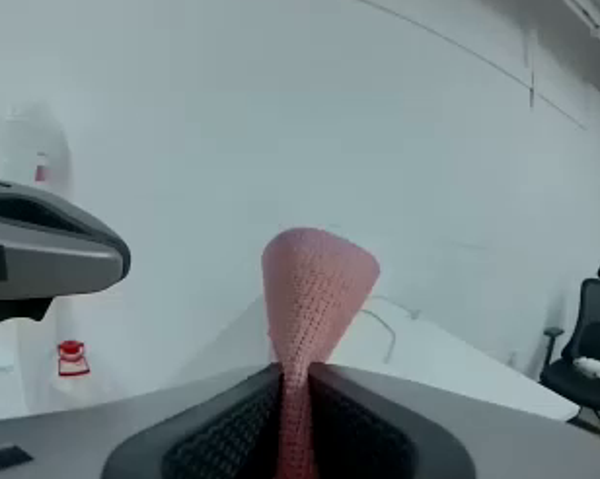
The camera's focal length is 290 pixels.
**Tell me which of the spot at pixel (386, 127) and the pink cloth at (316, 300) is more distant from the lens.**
the spot at pixel (386, 127)

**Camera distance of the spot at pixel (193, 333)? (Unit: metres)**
1.146 m

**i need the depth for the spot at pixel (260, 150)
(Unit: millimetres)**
1113 mm

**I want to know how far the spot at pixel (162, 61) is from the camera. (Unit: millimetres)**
955 mm

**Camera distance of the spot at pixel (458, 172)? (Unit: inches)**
54.6 in

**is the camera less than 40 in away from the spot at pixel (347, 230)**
no

